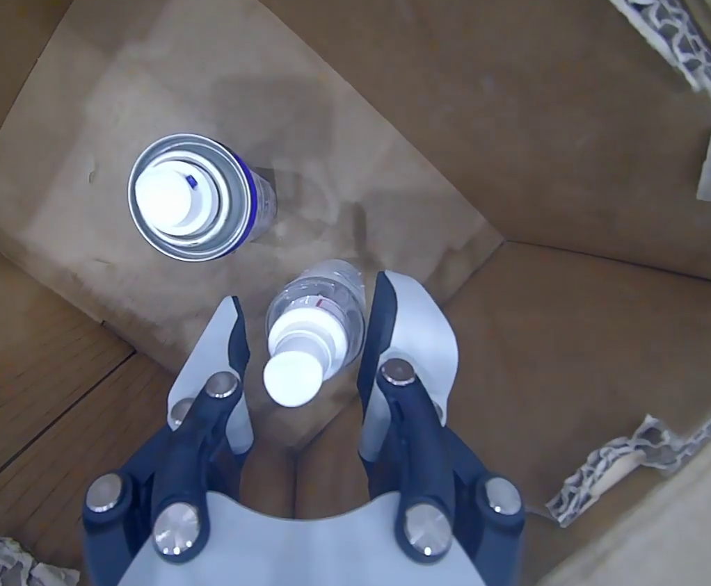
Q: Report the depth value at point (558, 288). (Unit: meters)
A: Around 0.172m.
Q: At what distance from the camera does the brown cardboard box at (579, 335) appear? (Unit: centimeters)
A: Around 14.7cm.
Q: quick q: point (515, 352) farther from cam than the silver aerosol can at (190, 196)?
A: Yes.
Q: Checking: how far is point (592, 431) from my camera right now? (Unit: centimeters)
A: Around 11.8cm.
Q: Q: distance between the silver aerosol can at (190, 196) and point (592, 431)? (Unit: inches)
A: Around 5.9in.
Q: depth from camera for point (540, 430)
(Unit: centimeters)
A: Around 13.2cm.
